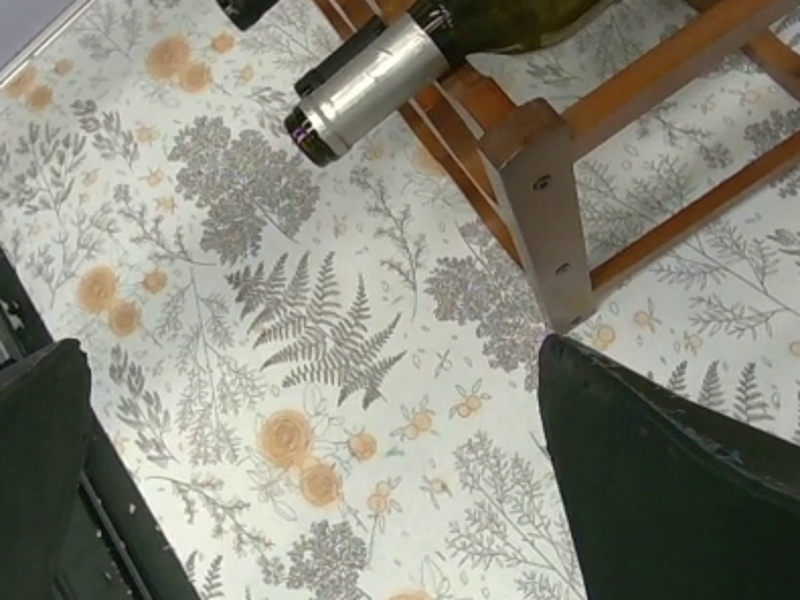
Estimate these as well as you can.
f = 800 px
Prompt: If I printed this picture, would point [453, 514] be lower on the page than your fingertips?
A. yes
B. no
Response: A. yes

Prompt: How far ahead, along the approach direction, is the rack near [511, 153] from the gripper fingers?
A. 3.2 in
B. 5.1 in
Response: B. 5.1 in

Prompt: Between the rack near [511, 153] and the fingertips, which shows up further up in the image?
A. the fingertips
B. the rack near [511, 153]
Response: B. the rack near [511, 153]

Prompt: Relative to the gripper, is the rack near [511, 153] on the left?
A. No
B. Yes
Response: A. No

